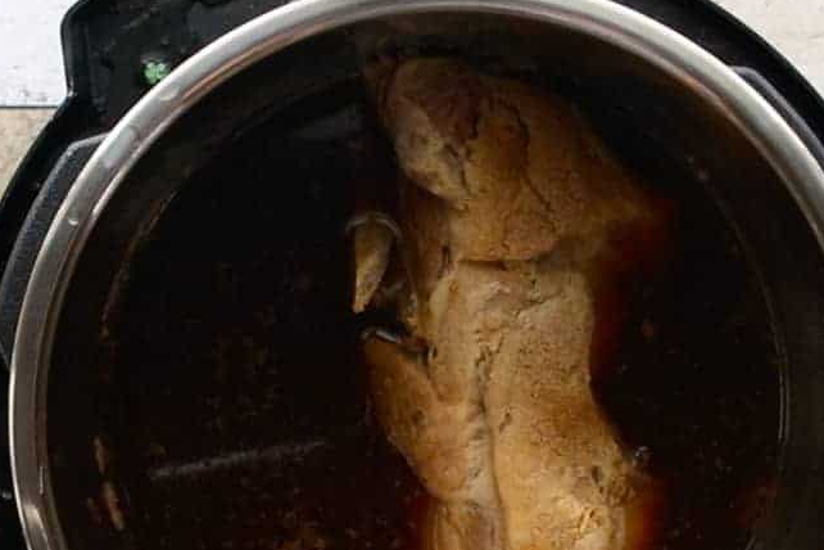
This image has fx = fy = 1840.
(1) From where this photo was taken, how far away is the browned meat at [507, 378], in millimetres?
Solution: About 561 mm.
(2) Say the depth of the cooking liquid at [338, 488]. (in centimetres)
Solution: Approximately 58.1 cm.
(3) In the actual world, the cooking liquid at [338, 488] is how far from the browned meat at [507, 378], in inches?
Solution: 2.6 in or so.
